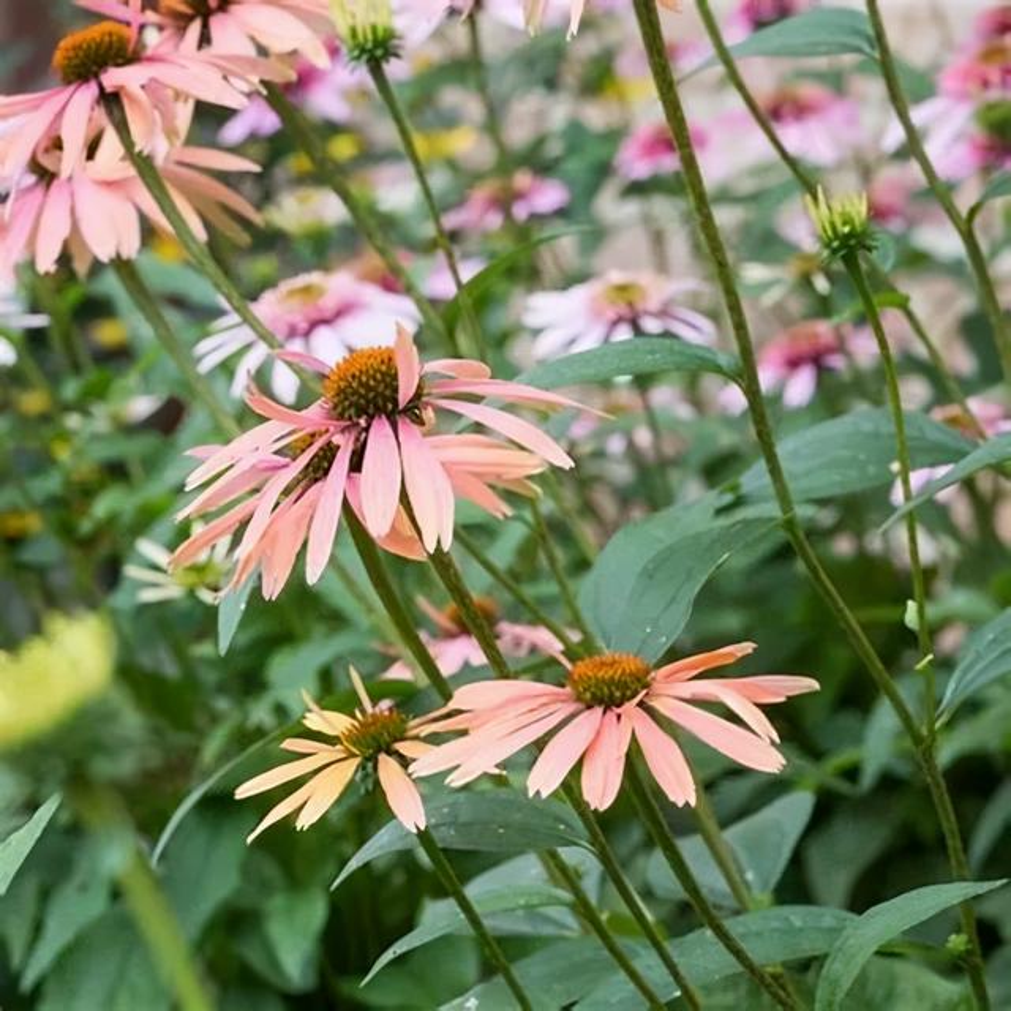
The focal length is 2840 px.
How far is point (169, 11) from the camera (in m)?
0.910
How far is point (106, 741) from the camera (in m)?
0.466
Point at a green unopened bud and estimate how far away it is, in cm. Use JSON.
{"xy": [842, 223], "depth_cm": 77.9}
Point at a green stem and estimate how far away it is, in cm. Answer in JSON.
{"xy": [902, 458], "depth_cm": 78.3}
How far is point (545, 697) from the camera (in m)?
0.694
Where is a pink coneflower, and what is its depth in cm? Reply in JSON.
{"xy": [365, 458], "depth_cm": 68.7}
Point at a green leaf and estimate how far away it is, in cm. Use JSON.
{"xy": [479, 828], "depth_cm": 73.2}
